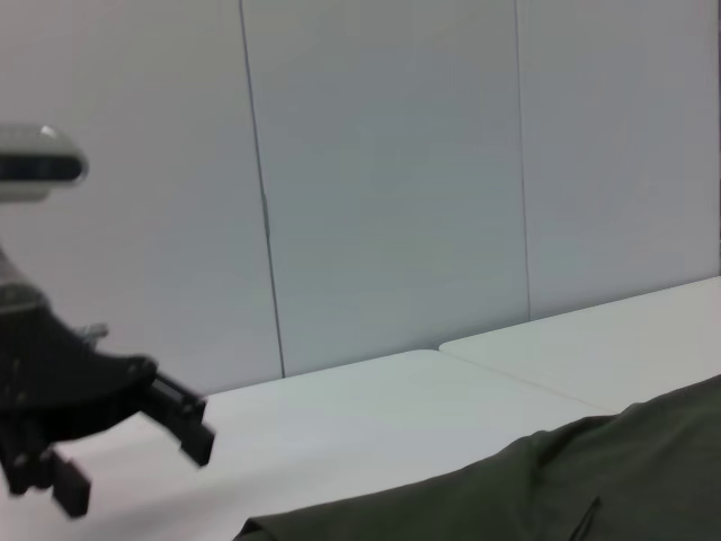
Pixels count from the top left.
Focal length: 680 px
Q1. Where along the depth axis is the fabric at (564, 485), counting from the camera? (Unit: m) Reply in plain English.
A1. From the viewpoint of this photo, the fabric at (564, 485) is 0.493 m away.

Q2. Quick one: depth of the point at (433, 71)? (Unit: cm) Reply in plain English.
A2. The range from the camera to the point at (433, 71) is 91.0 cm.

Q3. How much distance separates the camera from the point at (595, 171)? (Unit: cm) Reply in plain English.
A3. The point at (595, 171) appears at a camera distance of 105.1 cm.

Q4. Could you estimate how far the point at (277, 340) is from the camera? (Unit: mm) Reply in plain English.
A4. The range from the camera to the point at (277, 340) is 860 mm.

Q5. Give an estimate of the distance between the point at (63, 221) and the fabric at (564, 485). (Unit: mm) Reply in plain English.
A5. As the crow flies, the point at (63, 221) to the fabric at (564, 485) is 571 mm.

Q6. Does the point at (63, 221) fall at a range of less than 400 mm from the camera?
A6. No.

